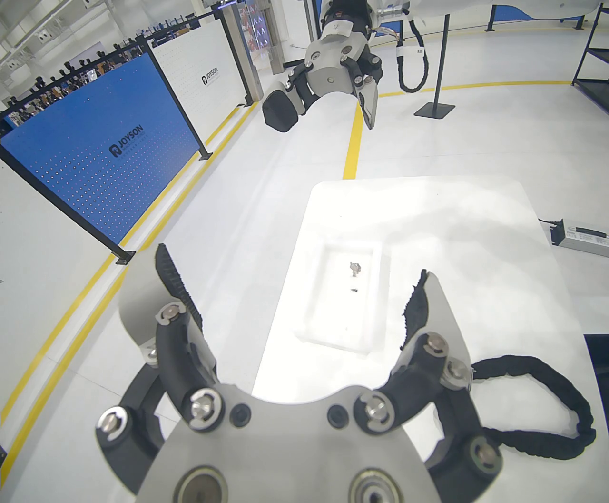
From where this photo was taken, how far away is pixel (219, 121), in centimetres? About 293.3 cm
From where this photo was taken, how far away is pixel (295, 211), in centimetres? About 170.3 cm
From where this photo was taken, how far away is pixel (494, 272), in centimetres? About 47.1 cm
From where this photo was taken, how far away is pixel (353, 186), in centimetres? About 74.3 cm
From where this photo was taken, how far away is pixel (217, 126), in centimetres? About 289.4 cm
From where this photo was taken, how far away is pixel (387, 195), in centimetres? About 68.2 cm
